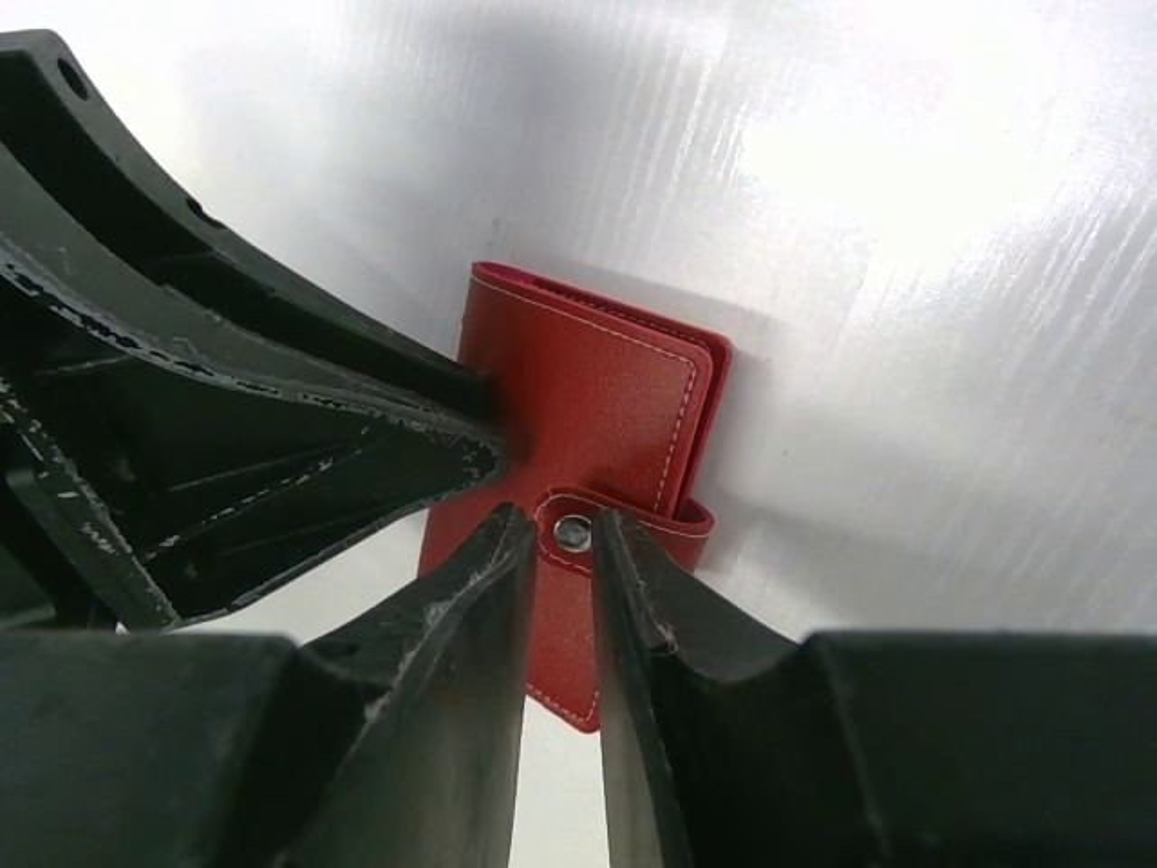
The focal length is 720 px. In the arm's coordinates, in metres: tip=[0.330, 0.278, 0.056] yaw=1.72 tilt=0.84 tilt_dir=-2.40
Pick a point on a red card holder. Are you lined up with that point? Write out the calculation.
Red card holder: pixel (608, 387)
Going straight down, the gripper lands at: (615, 495)
Gap right in the picture ≈ -0.002 m
Gap up in the picture ≈ 0.026 m
Picture right, in the arm's axes = (cos(yaw), sin(yaw)) = (cos(1.72), sin(1.72)) = (-0.149, 0.989)
Picture up, in the arm's axes = (-sin(yaw), cos(yaw)) = (-0.989, -0.149)
Move = gap right · picture right + gap up · picture up = -0.002 · (-0.149, 0.989) + 0.026 · (-0.989, -0.149) = (-0.025, -0.006) m
Target = tip + move = (0.330, 0.278) + (-0.025, -0.006) = (0.305, 0.272) m
Distance to move = √((-0.025)² + (-0.006)²) = 0.026 m
Lined up (within 0.02 m)? 0.026 ≥ 0.02, so no
